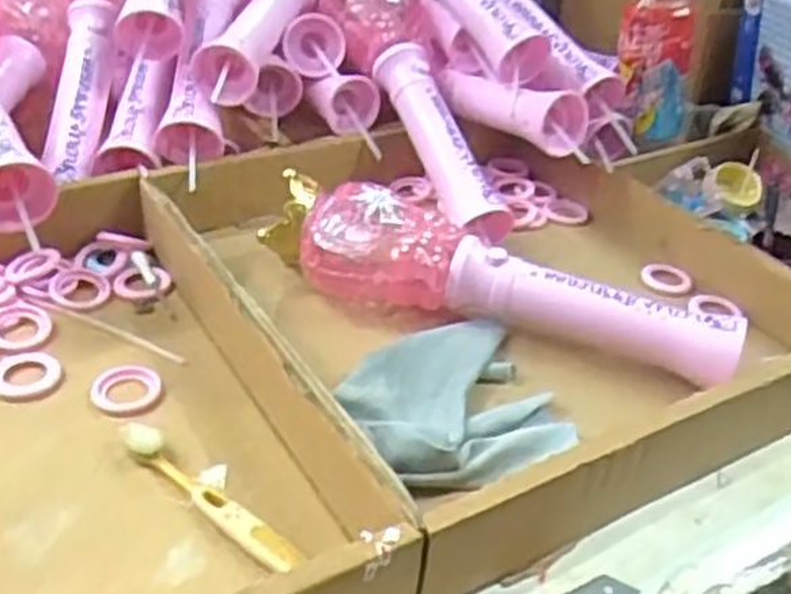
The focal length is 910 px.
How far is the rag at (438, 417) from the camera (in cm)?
52.0
